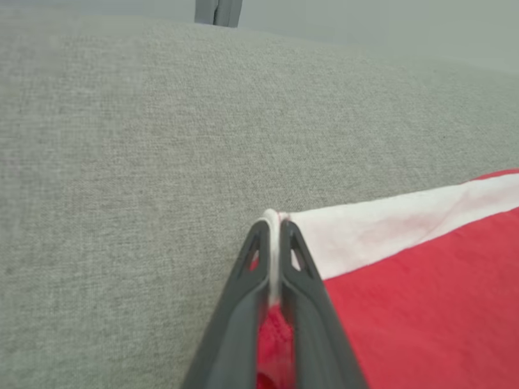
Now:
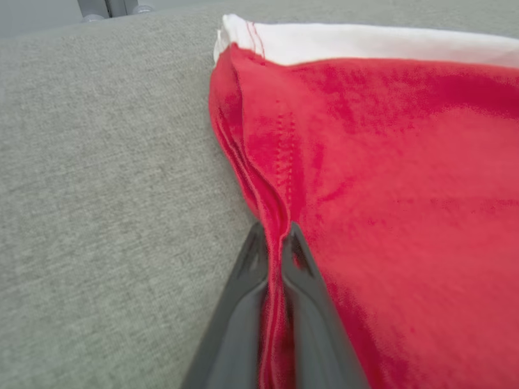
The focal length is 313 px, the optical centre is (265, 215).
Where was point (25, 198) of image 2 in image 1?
[208, 101]
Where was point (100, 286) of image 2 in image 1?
[248, 149]
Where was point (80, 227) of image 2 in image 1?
[238, 122]
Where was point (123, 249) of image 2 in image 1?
[260, 138]
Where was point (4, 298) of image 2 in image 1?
[201, 139]
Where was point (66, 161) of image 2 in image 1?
[229, 92]
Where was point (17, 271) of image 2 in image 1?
[206, 130]
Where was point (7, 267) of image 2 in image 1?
[202, 127]
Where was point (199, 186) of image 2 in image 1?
[300, 124]
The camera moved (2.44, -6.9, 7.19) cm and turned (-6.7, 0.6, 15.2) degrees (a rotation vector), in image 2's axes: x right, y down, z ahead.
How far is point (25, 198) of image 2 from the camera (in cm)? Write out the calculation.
Match in image 1: (208, 101)
Lens distortion: too large to triangulate
Estimated depth ≈ 9.8 cm
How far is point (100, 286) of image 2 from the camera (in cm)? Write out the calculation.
Match in image 1: (248, 149)
Lens distortion: small
Corrected for the turn = (248, 149) rotated by (6.7, -0.6, -15.2) degrees = (222, 118)
Parallax in y = 118 - 286 = -168 px
Pixels from centre = 118 - 215 = -97 px
Depth = (focal length × move down - pixels from centre × move ahead) / parallax = (313 × (-6.9) - (-97) × 7.19) / (-168) = (-2159.7 - (-697.43)) / (-168) = -1462.27 / (-168) = 8.7 cm
